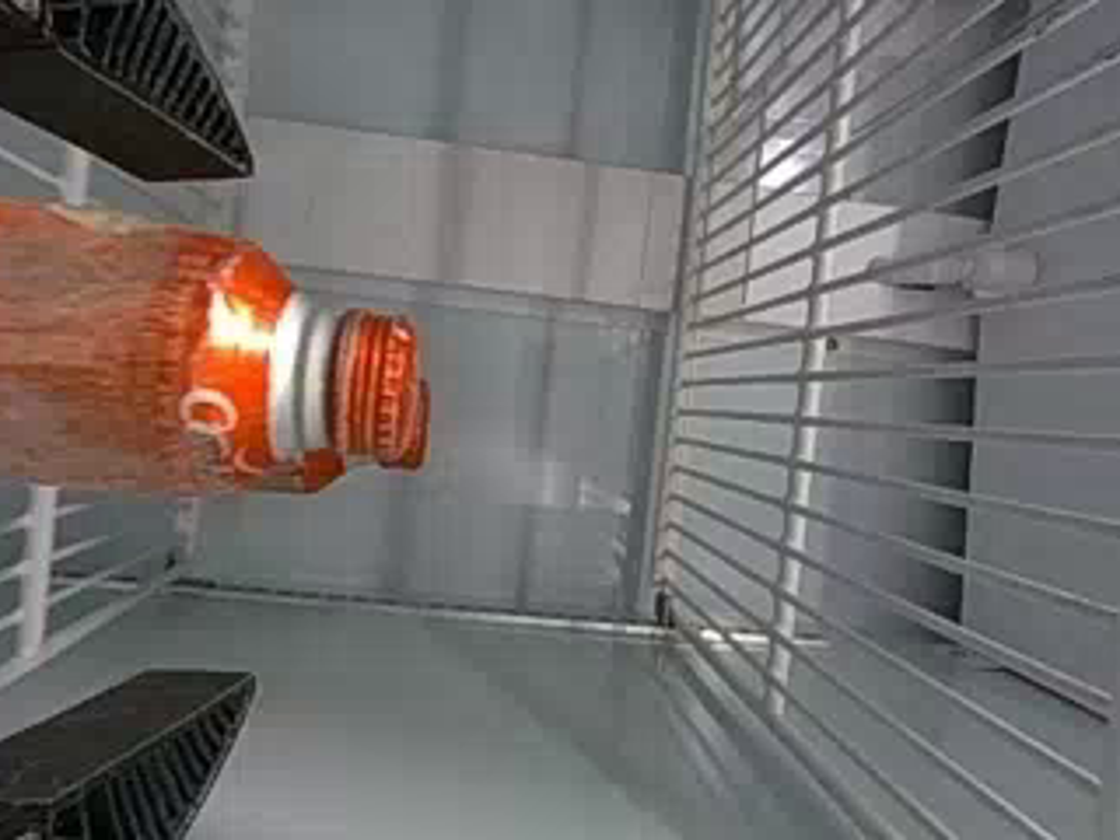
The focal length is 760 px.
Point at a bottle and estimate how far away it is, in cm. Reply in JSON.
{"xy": [127, 362], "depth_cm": 16.5}
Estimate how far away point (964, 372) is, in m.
0.197
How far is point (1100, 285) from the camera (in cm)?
15.8
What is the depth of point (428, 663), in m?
0.359
